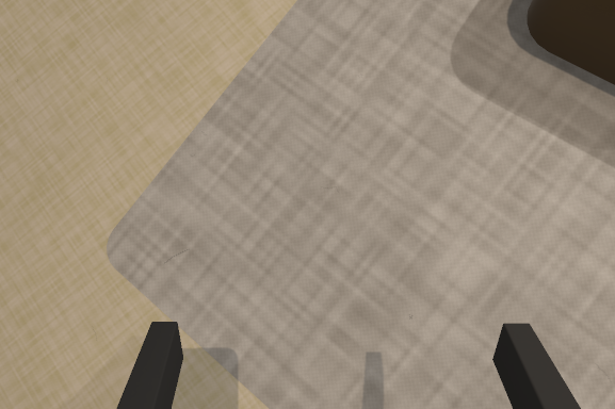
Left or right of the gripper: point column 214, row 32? Point column 214, row 32 is positioned to the gripper's left.
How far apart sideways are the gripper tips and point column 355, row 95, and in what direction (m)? The lateral shift required before the jaws line up with point column 355, row 95 is 0.022 meters to the right.
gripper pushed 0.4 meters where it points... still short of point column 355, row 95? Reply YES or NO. NO.
